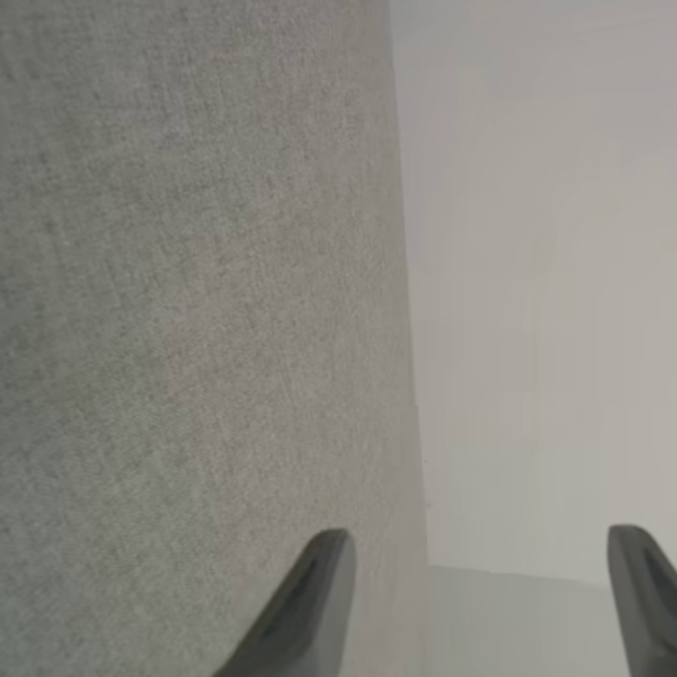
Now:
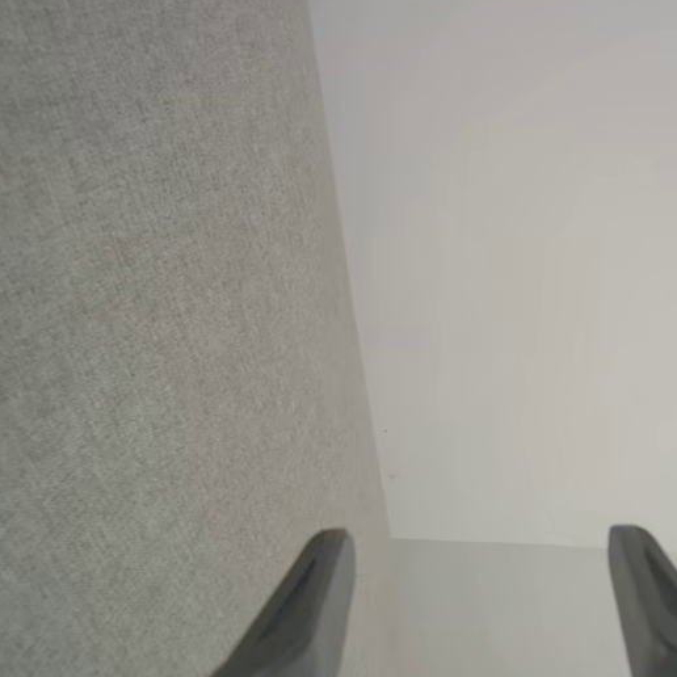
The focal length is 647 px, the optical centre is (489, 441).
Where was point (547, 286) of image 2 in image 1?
[589, 329]
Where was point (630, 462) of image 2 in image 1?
[660, 504]
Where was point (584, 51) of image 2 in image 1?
[640, 110]
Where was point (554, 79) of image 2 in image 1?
[609, 135]
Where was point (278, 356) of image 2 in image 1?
[352, 401]
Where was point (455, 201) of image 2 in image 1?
[506, 244]
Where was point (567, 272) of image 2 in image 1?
[609, 317]
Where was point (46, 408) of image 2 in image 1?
[174, 459]
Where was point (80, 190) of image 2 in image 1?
[212, 262]
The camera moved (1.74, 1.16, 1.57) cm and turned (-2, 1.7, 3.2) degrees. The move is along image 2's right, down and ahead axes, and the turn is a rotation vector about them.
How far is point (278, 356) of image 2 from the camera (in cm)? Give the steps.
Match in image 1: (352, 401)
Lens distortion: small
With the camera's turn undone = (352, 401) rotated by (2, -1.7, -3.2) degrees = (329, 386)
Shift in x = 329 - 278 = 51 px
Pixels from centre = 329 - 489 = -160 px
Depth = (focal length * move right - pixels from centre * move ahead) / shift = (647 * 1.74 - (-160) * 1.57) / 51 = (1125.78 - (-251.2)) / 51 = 1376.98 / 51 = 27.0 cm
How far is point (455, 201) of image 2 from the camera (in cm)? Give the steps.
Match in image 1: (506, 244)
Lens distortion: small
With the camera's turn undone = (506, 244) rotated by (2, -1.7, -3.2) degrees = (475, 219)
Shift in x = 475 - 455 = 20 px
Pixels from centre = 475 - 489 = -14 px
Depth = (focal length * move right - pixels from centre * move ahead) / shift = (647 * 1.74 - (-14) * 1.57) / 20 = (1125.78 - (-21.98)) / 20 = 1147.76 / 20 = 57.4 cm
